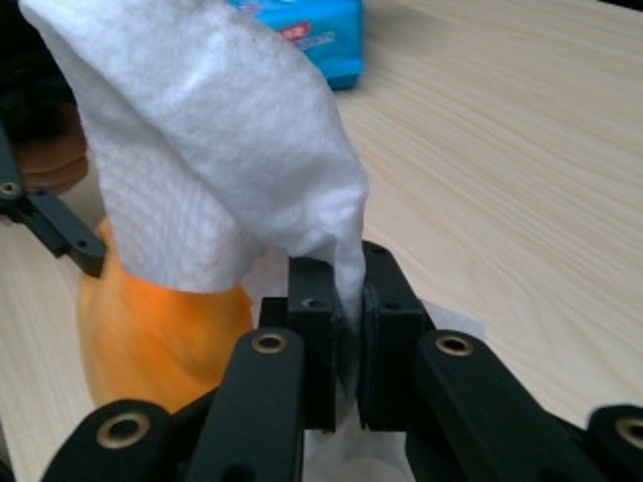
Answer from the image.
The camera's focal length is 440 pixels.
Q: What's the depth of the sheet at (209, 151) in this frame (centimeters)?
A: Close to 7.8cm.
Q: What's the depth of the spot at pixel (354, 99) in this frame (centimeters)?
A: Close to 36.9cm.
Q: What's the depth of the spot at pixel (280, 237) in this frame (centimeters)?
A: Close to 9.0cm.
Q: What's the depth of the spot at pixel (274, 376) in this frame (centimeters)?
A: Close to 6.1cm.
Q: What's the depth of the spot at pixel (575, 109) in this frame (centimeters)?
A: Close to 33.9cm.
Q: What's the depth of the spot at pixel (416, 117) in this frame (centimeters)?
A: Close to 34.7cm.
